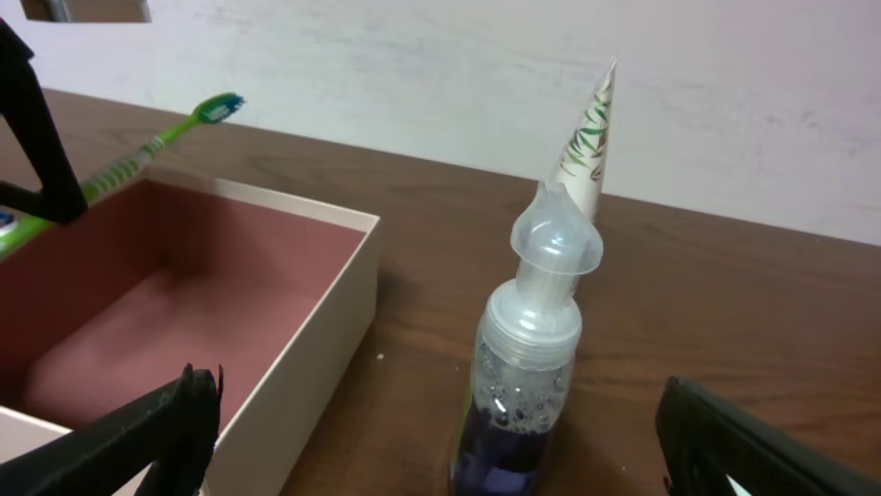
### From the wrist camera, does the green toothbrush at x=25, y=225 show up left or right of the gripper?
Left

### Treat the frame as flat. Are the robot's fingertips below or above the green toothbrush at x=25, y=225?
Below

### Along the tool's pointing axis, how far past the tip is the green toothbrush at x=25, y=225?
About 13.2 centimetres

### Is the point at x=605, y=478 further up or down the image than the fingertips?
Down

